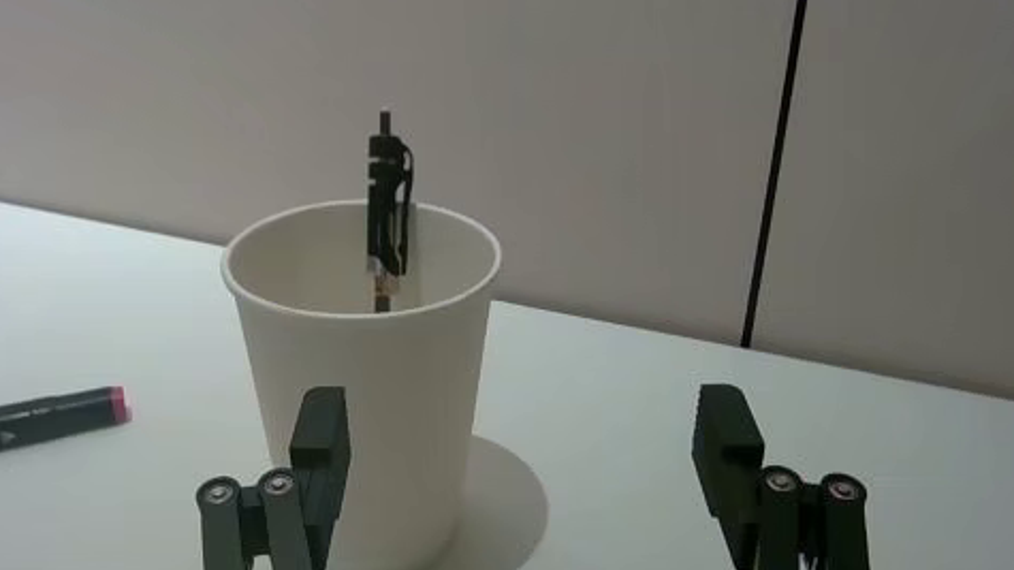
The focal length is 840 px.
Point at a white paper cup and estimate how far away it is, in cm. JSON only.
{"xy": [406, 361], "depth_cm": 24.1}
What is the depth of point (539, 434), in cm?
36.7
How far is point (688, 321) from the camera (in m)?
0.448
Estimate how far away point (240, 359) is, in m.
0.417
